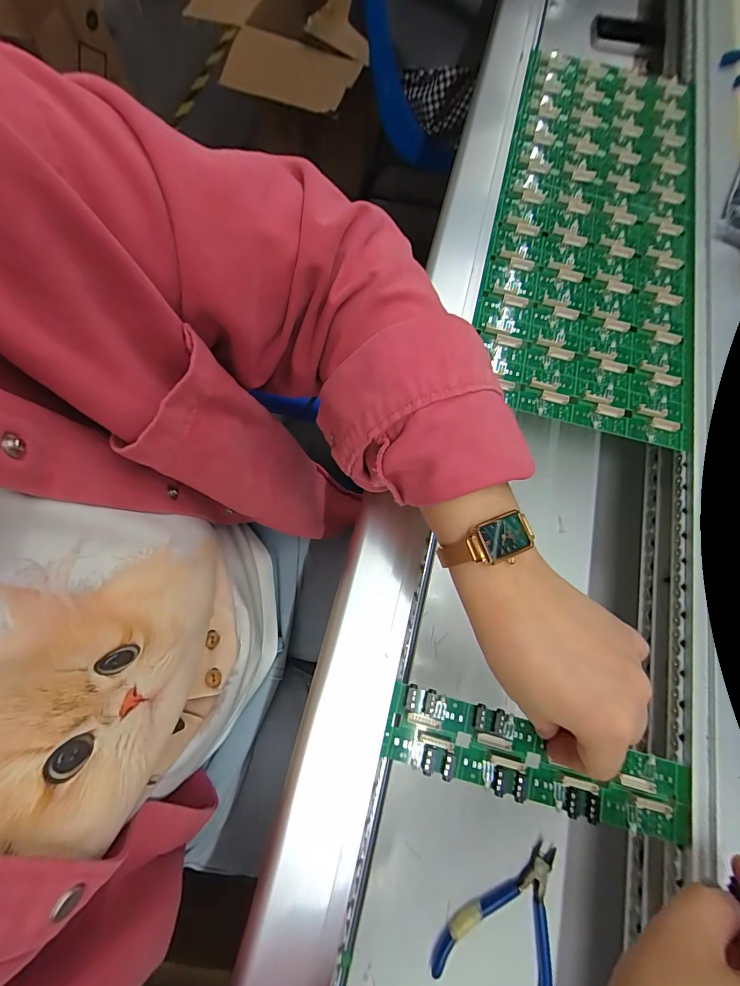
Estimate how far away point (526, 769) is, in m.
0.24
